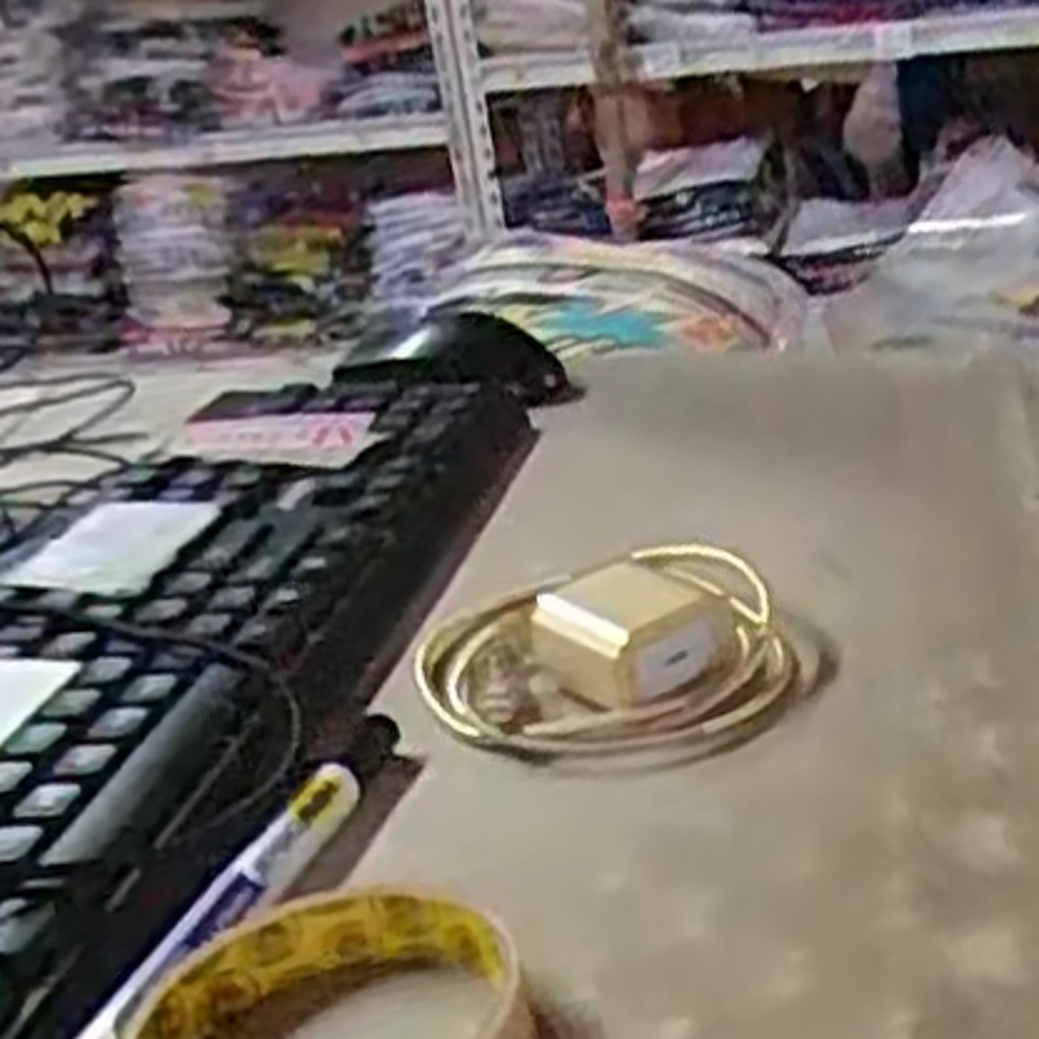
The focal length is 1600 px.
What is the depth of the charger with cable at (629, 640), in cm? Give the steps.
Edge pixels: (430, 712), (772, 595)
True size ≈ 11.0 cm
Apparent size = √((772 − 430)² + (712 − 595)²) = 361 px
Depth = focal length × true size / apparent size = 1600 × 11.0 / 361 = 48.8 cm
